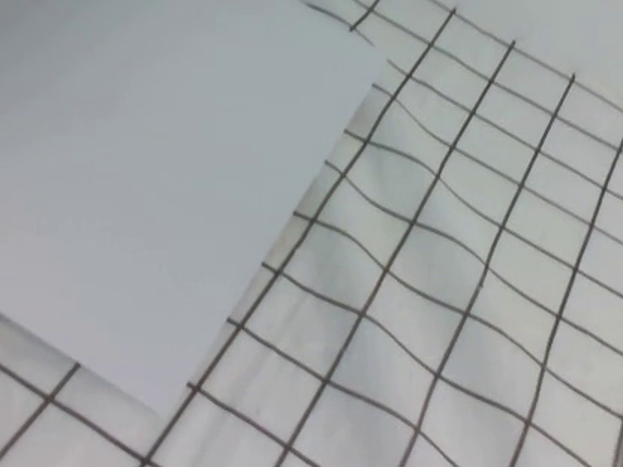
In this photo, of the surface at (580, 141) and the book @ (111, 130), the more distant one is the surface at (580, 141).
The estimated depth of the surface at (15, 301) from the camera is 406 mm.
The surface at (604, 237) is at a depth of 552 mm.
